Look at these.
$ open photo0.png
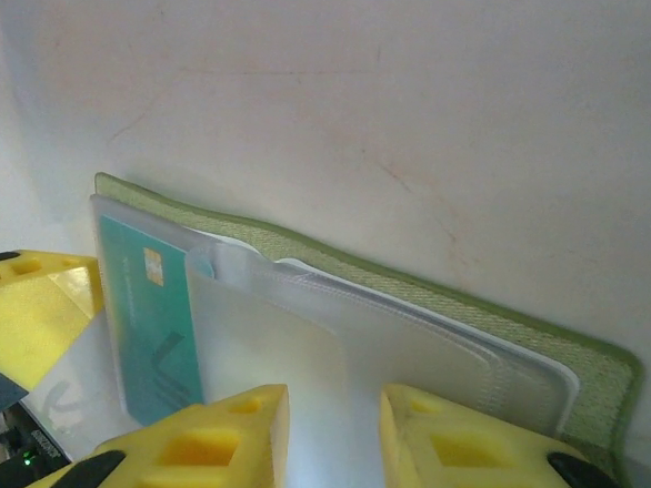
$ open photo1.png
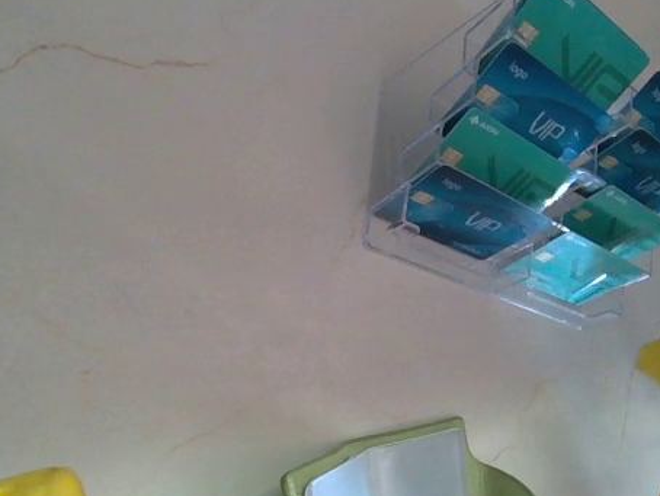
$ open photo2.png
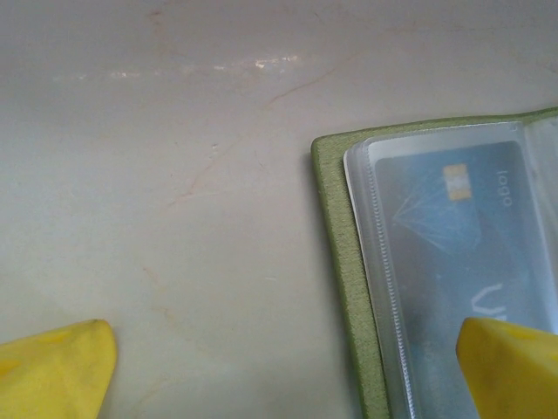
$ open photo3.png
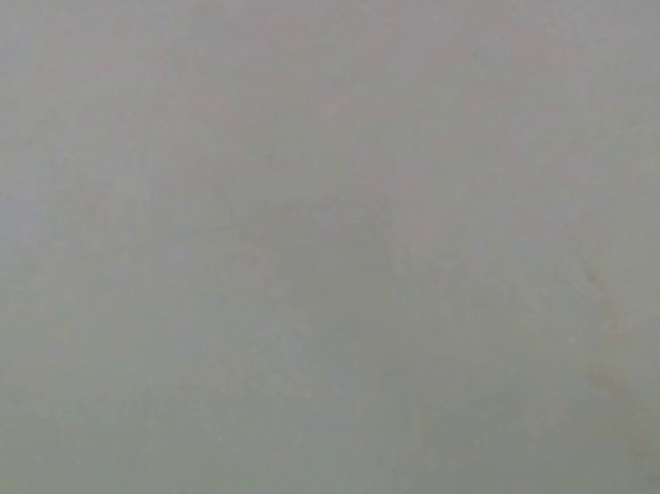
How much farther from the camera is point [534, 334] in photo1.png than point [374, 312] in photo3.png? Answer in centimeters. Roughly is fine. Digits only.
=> 25
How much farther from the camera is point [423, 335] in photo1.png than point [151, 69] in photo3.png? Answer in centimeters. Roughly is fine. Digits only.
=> 20
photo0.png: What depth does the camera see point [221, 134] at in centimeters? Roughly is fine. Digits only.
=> 12
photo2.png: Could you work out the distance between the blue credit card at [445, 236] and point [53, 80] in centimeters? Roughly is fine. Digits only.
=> 12
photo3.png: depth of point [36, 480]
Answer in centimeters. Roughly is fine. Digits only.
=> 11
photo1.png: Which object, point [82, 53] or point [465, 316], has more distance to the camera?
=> point [465, 316]
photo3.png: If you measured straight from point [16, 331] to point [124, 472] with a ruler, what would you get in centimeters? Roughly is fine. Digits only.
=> 2
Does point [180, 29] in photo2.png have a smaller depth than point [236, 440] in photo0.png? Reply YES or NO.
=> NO
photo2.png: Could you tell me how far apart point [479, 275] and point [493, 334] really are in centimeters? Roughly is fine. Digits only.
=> 3
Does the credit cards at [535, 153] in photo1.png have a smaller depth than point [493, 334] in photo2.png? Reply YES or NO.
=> NO
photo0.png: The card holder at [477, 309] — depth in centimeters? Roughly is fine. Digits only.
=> 8
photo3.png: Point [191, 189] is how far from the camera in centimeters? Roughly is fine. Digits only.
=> 11
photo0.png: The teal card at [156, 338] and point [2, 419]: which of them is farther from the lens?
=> point [2, 419]
